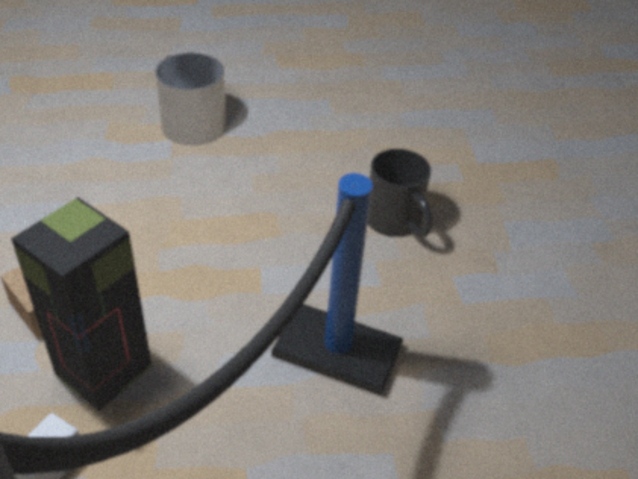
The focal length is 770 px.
What is the depth value of the box near x=85, y=299 (centimeters)? Tell me briefly. Roughly 63.5 cm from the viewpoint.
Which is nearest the camera out of the point at x=384, y=243 and the point at x=585, y=26? Answer in a sentence. The point at x=384, y=243 sits closer.
How far is the mug near x=397, y=200 located from the box near x=85, y=299 (centimeters)? Tell me briefly. About 37.9 cm apart.
What's the z-distance of the mug near x=397, y=200 from the camera (centimeters)? Answer in a sentence. The mug near x=397, y=200 sits about 87.3 cm away.
In terms of depth, which comes first from the camera: the point at x=362, y=17 or the point at x=208, y=402? Tell me briefly. the point at x=208, y=402
